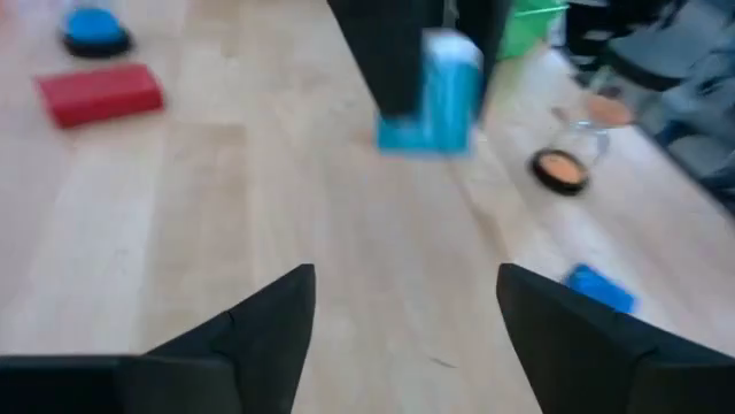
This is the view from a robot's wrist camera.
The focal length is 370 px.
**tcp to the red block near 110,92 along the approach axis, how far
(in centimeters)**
Approx. 14.0 centimeters.

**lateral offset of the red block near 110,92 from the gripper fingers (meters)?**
Should be 0.170 meters left.

